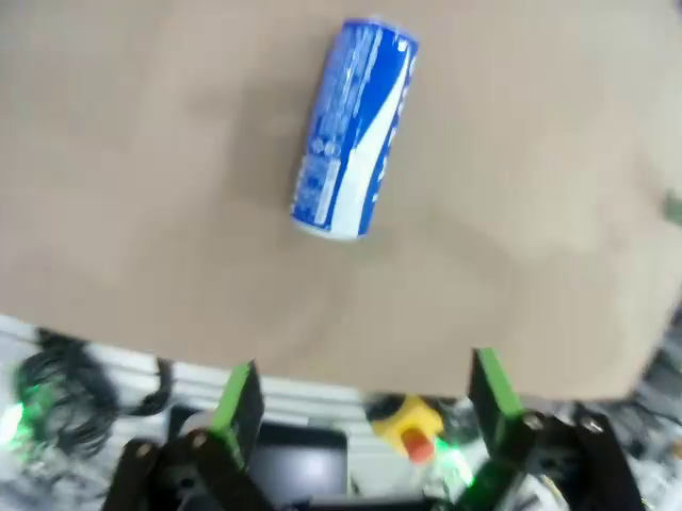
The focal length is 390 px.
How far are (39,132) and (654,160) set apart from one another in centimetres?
64.7

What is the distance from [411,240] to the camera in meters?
0.305

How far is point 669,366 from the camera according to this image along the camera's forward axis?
1729 mm

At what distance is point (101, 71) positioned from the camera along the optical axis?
194 millimetres

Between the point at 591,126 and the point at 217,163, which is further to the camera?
the point at 591,126

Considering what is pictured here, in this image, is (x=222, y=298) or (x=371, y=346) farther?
(x=371, y=346)

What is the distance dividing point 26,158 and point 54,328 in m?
0.132

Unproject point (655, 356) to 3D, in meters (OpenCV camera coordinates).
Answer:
(2.015, 0.605, 1.844)

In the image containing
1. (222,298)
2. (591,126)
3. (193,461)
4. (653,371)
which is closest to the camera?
(193,461)

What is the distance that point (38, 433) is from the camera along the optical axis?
1.120 ft

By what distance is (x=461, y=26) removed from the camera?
10.01 inches

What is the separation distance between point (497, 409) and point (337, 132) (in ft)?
0.552

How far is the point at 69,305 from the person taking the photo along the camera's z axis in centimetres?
23.8

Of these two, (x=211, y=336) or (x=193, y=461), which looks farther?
(x=211, y=336)

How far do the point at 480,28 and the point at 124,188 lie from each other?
0.295 meters

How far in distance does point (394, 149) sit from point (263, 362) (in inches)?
7.74

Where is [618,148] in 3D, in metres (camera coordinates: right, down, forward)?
(0.314, -0.130, 0.347)

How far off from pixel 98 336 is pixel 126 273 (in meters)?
0.061

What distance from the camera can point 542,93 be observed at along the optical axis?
295mm

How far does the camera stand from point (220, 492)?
81 mm

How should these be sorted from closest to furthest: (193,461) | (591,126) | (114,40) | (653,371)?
(193,461) < (114,40) < (591,126) < (653,371)

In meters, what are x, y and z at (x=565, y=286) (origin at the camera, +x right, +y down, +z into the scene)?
(0.250, 0.028, 0.385)

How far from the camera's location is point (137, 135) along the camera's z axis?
0.218 m
